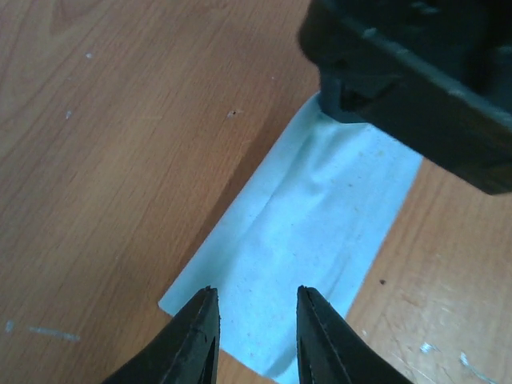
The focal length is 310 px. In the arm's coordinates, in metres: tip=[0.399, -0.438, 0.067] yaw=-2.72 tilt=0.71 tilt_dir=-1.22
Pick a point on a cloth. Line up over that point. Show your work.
Cloth: pixel (308, 223)
Spot straight below the gripper: (251, 299)
Error right in the image ≈ 0.028 m
Error up in the image ≈ 0.035 m
Image right, in the arm's axes = (cos(yaw), sin(yaw)) = (cos(-2.72), sin(-2.72)) = (-0.912, -0.409)
Image up, in the arm's axes = (-sin(yaw), cos(yaw)) = (0.409, -0.912)
Move = error right × image right + error up × image up = 0.028 × (-0.912, -0.409) + 0.035 × (0.409, -0.912) = (-0.011, -0.043) m
Target = tip + move = (0.399, -0.438) + (-0.011, -0.043) = (0.388, -0.481) m
Length of the move = √((-0.011)² + (-0.043)²) = 0.044 m
Lined up already (within 0.02 m)? 0.044 ≥ 0.02, so no
